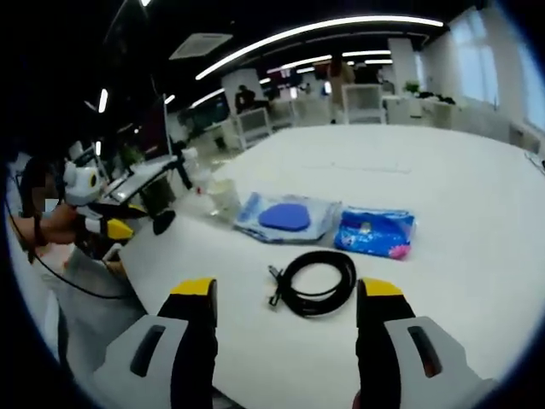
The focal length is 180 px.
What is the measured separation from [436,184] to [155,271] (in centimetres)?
70.5

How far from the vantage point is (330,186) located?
432mm

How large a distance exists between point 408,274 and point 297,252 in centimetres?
18.2

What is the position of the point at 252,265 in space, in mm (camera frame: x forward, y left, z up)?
(293, 34, -102)

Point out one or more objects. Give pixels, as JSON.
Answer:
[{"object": "table", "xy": [460, 213]}]

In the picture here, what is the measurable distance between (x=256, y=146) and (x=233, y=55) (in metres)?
3.783

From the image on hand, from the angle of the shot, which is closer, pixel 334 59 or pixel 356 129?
pixel 356 129

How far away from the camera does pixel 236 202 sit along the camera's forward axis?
40.3 cm

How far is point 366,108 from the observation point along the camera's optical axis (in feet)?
5.210

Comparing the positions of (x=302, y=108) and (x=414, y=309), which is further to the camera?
(x=302, y=108)

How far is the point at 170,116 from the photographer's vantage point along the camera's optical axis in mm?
3772

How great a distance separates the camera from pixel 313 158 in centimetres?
60.6

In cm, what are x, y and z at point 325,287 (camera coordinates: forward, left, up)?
(22.4, -7.1, -11.5)

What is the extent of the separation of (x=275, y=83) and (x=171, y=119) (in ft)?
9.181

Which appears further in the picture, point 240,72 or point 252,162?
point 240,72

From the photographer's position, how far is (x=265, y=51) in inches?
119.24

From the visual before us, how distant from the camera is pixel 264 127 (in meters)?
2.459

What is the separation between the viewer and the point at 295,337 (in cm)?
17.4
